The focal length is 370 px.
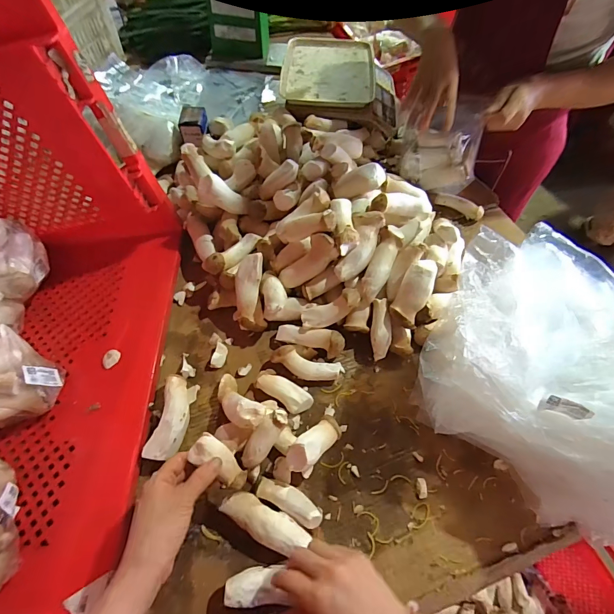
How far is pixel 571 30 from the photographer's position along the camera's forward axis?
611 mm

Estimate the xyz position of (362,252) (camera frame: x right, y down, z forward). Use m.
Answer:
(0.084, -0.082, 0.551)

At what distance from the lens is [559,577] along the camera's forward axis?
0.99 m

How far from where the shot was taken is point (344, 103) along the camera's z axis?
2.666 ft

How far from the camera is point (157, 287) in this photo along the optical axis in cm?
59.7

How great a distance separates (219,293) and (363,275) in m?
0.23

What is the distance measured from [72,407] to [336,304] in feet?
1.33

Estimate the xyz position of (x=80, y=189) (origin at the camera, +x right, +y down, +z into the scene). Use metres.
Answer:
(-0.336, -0.175, 0.543)

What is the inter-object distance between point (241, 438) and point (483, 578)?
1.079ft

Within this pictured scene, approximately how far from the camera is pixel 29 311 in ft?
1.95

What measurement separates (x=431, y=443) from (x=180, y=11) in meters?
1.27

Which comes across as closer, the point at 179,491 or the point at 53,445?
the point at 179,491

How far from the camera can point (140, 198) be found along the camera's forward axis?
569 millimetres

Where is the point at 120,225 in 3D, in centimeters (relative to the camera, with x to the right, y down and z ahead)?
(-30.6, -13.3, 60.0)

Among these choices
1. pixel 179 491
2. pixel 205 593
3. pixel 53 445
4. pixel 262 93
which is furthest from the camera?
pixel 262 93

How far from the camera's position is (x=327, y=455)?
0.49 metres

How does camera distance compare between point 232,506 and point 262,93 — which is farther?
point 262,93

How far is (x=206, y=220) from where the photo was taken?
66.0 cm

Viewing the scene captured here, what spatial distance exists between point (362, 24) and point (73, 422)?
4.935 ft

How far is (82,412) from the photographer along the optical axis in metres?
0.51

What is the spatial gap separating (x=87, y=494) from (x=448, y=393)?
46.5 cm

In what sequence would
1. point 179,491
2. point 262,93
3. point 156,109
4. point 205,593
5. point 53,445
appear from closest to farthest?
point 179,491
point 205,593
point 53,445
point 156,109
point 262,93

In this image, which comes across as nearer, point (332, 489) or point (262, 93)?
point (332, 489)
